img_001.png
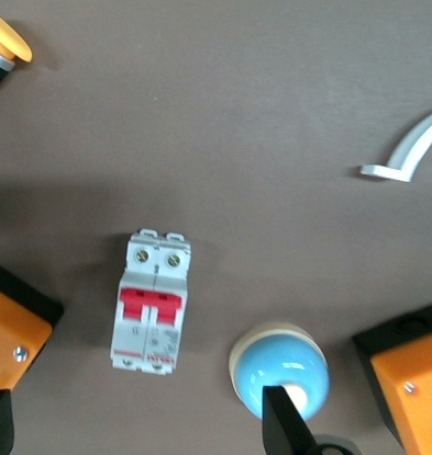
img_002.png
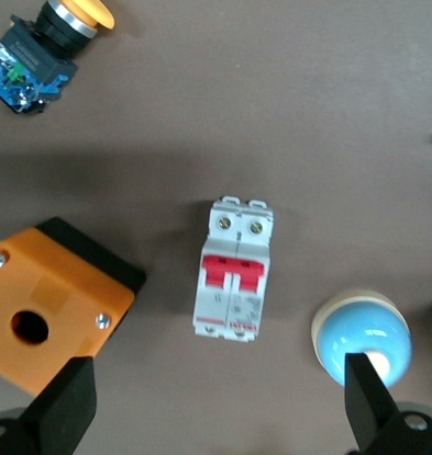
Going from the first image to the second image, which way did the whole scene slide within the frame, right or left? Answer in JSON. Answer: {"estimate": "right"}
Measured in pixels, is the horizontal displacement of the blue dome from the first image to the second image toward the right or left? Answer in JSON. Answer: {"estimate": "right"}
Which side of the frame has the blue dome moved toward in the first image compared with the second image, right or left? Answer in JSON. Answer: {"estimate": "left"}
